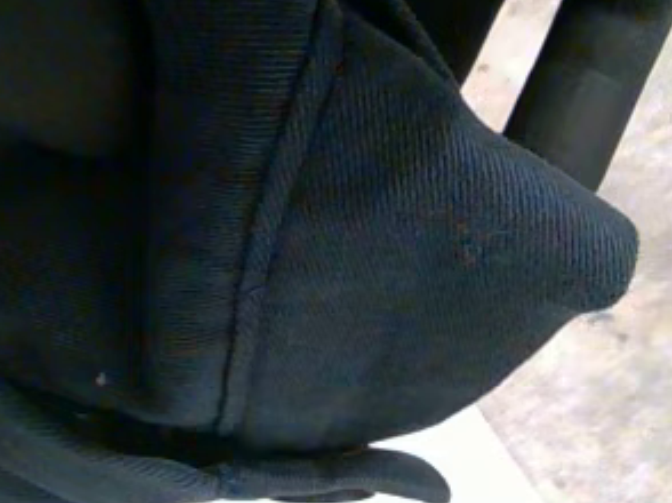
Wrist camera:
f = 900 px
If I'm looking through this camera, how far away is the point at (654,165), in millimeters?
approximately 570 mm

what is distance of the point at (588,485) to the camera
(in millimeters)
approximately 626 mm

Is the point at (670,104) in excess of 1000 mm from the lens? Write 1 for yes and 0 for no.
0

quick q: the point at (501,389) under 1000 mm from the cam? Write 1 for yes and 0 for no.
1

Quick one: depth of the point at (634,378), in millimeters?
approximately 601 mm

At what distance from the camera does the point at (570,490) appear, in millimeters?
approximately 630 mm

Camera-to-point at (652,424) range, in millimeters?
approximately 604 mm

